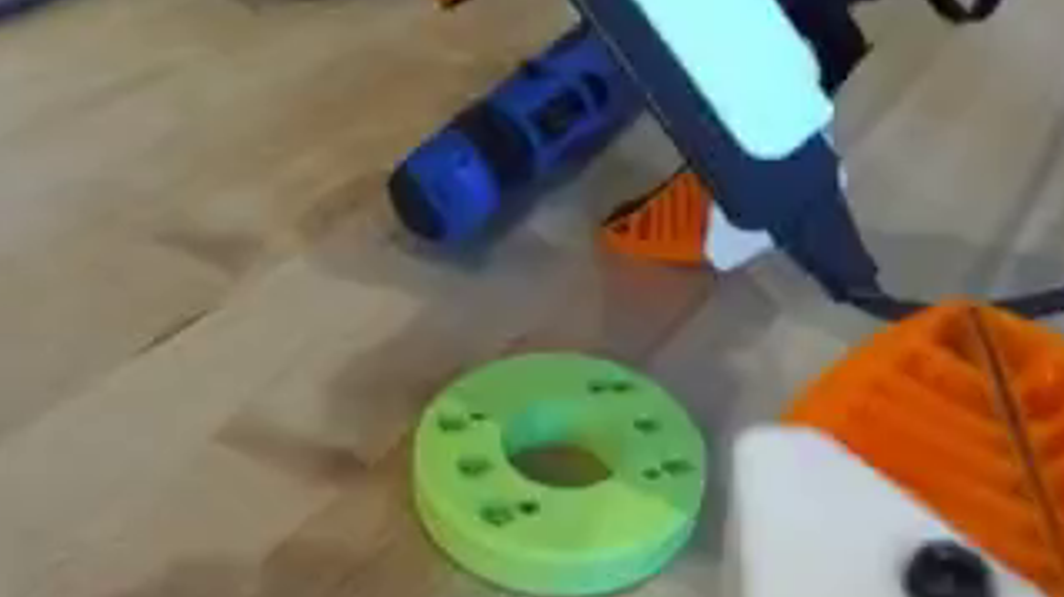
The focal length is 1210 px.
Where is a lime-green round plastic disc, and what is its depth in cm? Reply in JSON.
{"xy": [548, 538], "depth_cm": 33.9}
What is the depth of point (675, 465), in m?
0.372
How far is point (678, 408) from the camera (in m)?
0.390
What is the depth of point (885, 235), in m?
0.532
